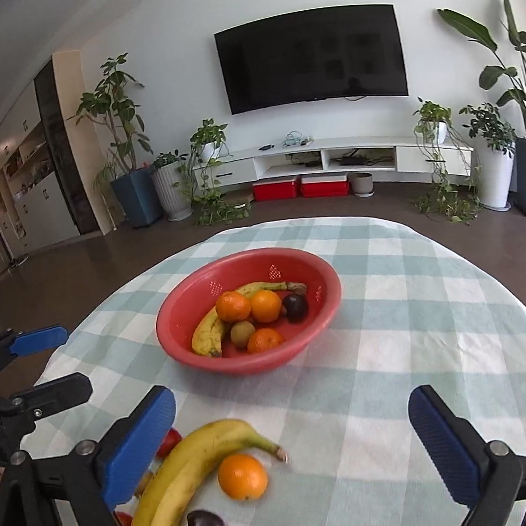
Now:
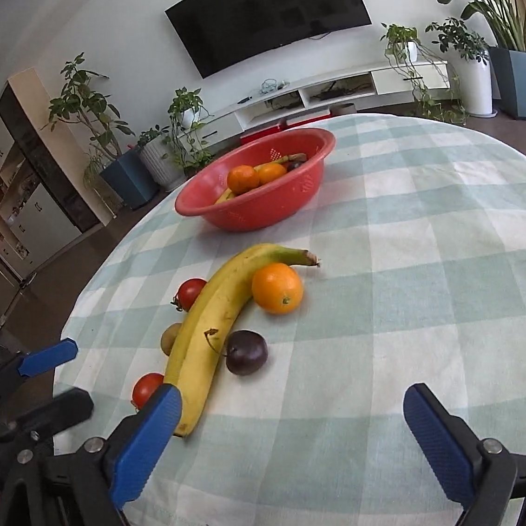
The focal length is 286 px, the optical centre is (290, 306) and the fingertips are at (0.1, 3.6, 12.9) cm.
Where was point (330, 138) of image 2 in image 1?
[335, 286]
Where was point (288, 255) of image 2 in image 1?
[260, 445]
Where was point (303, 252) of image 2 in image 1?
[275, 448]
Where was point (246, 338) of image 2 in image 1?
[206, 518]
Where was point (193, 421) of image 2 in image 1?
out of view
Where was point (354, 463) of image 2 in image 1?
out of view
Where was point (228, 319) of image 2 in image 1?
[193, 490]
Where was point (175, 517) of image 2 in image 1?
out of view
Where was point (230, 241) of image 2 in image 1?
[208, 375]
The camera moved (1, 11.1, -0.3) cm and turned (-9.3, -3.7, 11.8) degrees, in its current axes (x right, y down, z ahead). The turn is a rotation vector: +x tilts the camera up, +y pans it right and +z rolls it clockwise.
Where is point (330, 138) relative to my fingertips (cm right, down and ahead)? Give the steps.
Match in image 1: (335, 286)
Lens distortion: too large to triangulate
Estimated depth ≈ 26.3 cm
Right of the camera ≈ 4.2 cm
Down from the camera ≈ -17.8 cm
From the fingertips = (right, down, depth) − fingertips = (4.2, -17.8, 26.3) − (0.1, 3.6, 12.9) = (4.1, -21.4, 13.4) cm
Would the fingertips close on that exact spot? no
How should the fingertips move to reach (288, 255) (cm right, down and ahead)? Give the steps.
Match in image 1: (260, 445)
Lens distortion: too large to triangulate
Estimated depth ≈ 21.5 cm
Right of the camera = (x − centre x) × depth ÷ focal length = (288 − 290) × 21.5 ÷ 286 = -0.2 cm
Down from the camera = (y − centre y) × depth ÷ focal length = (255 − 306) × 21.5 ÷ 286 = -3.8 cm
From the fingertips = (right, down, depth) − fingertips = (-0.2, -3.8, 21.5) − (0.1, 3.6, 12.9) = (-0.3, -7.4, 8.6) cm
Would the fingertips close on that exact spot? no
